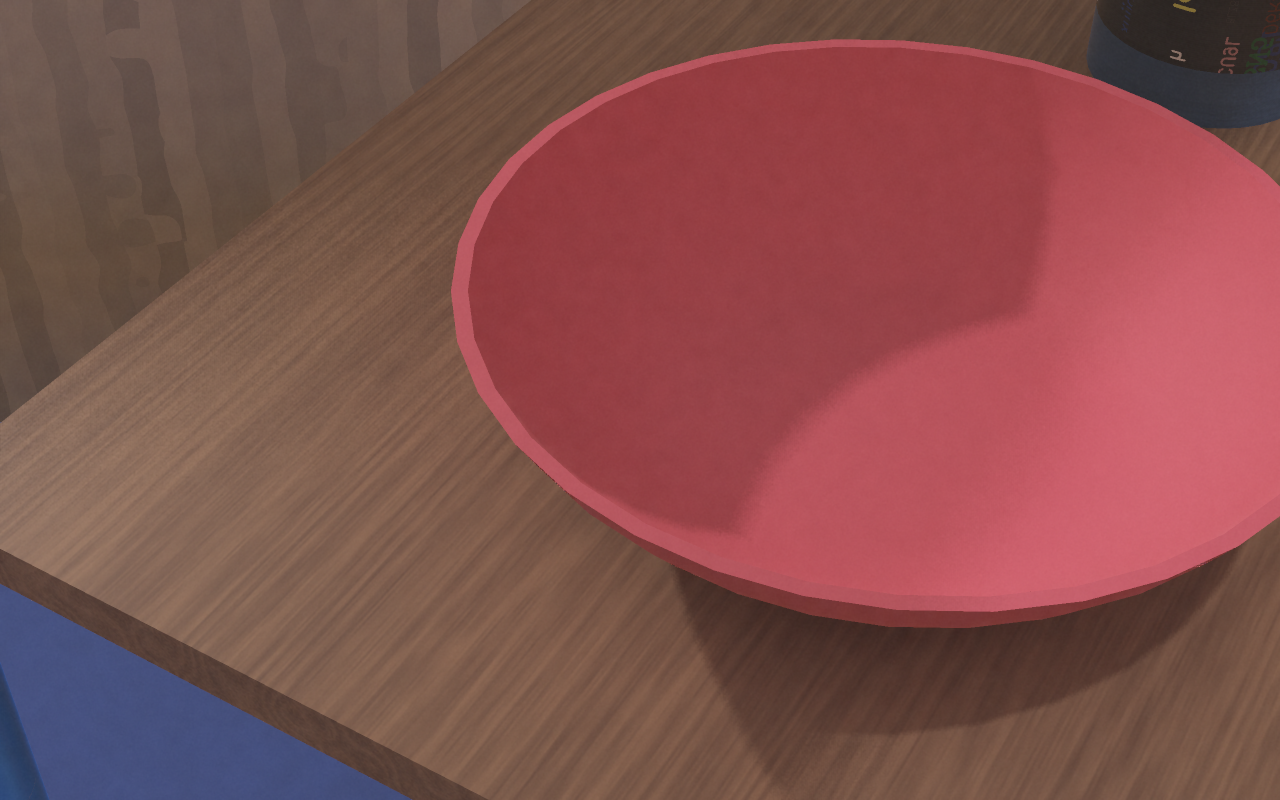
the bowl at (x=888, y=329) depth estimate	14.6 inches
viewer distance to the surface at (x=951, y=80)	15.2 inches
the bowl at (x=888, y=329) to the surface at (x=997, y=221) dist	1.4 inches
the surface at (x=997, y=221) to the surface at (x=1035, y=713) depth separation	3.1 inches
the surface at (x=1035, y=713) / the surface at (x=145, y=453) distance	6.7 inches
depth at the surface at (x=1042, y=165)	15.0 inches
